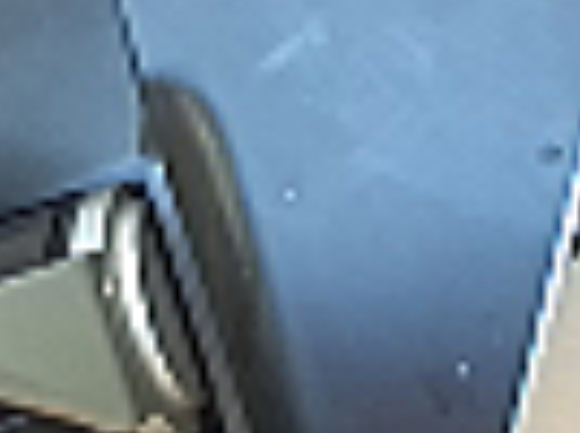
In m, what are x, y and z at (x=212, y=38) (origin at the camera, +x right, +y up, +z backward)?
(-0.043, 0.098, -0.424)

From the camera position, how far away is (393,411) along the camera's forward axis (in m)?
0.39

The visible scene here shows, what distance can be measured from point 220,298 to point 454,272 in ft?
0.38

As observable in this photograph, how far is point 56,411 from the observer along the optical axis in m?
0.30

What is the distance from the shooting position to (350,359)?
15.38 inches

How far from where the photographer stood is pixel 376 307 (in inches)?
15.41

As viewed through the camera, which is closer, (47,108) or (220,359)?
(220,359)

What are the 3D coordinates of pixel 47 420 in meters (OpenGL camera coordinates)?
(-0.093, -0.078, -0.294)

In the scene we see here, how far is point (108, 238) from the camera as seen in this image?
0.35 m

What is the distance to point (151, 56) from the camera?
1.417 feet

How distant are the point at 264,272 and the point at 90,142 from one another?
147 millimetres

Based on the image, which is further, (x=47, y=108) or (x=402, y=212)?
(x=47, y=108)

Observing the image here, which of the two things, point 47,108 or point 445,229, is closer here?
point 445,229

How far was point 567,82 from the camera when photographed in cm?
38.3

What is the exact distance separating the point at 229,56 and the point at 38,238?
0.14 metres

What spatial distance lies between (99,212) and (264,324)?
10.2cm

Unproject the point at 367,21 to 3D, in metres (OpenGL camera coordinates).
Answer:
(0.039, 0.101, -0.406)

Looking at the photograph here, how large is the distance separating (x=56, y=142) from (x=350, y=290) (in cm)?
21.1

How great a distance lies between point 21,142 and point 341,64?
0.707ft

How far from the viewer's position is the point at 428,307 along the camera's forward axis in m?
0.39

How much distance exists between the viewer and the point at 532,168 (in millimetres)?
384
